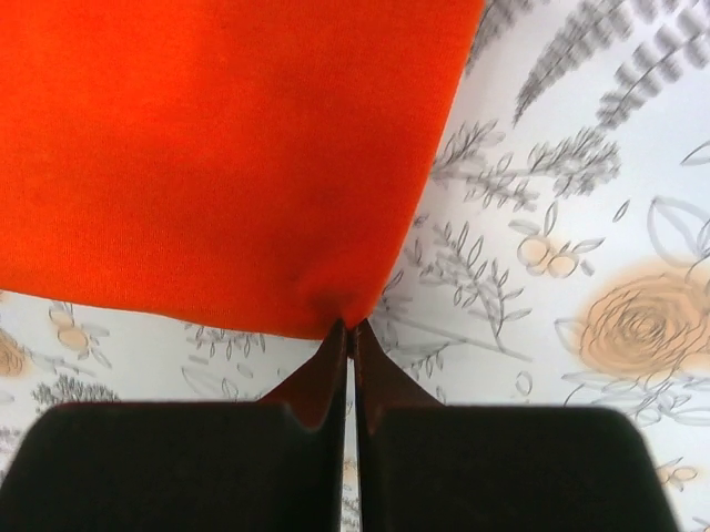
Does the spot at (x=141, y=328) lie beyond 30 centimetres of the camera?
no
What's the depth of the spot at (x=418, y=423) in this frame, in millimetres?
33 millimetres
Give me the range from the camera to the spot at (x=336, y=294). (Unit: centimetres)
14 centimetres
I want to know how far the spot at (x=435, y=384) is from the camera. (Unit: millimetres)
162 millimetres
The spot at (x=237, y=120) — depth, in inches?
5 inches
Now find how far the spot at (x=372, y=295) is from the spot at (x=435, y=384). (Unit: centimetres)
5 centimetres
